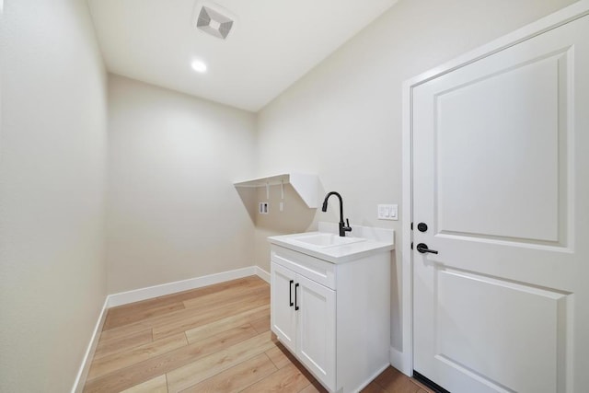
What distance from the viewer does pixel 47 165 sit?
36.3 inches

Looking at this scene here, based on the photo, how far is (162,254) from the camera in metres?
2.66

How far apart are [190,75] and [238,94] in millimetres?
614

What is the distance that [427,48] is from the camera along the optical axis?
1394 millimetres

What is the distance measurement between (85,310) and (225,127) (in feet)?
8.21

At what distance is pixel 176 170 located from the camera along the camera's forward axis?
2.75 m

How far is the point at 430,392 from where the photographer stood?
1.31 m

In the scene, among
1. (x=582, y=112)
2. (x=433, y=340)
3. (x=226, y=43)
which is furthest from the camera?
(x=226, y=43)

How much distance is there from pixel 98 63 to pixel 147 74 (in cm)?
56

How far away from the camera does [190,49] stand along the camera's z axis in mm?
2008

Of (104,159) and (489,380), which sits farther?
(104,159)

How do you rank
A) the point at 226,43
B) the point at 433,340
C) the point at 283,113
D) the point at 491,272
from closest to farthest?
the point at 491,272, the point at 433,340, the point at 226,43, the point at 283,113

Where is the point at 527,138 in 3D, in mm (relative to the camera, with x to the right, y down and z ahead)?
(1125, -280, 1019)

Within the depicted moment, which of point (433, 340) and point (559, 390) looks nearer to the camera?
point (559, 390)

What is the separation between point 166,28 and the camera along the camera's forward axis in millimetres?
1768

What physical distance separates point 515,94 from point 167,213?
326 cm

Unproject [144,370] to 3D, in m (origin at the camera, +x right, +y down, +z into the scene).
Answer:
(-1.06, 1.23, 1.49)

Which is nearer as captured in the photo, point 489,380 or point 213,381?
point 489,380

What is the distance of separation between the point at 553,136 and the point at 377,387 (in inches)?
65.8

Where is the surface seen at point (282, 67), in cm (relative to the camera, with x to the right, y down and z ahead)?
(-14, -141, 231)

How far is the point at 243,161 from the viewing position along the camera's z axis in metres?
3.29

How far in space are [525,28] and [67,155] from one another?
7.98 ft

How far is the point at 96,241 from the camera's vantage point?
1.83m
